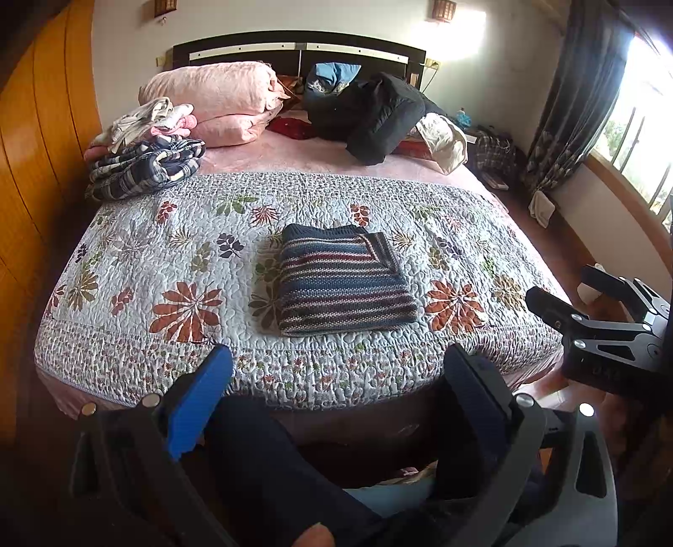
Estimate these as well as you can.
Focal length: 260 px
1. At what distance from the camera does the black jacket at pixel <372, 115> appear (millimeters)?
Depth: 851 millimeters.
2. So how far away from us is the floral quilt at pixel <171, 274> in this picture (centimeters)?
The camera is 51.9 centimeters from the floral quilt at pixel <171, 274>.
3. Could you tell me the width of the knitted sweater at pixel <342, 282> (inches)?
roughly 10.0 inches
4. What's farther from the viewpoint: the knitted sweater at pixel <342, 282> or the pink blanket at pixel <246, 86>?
The pink blanket, I'd say.
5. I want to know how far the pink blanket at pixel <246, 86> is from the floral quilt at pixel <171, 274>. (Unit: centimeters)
Around 77.3 centimeters.
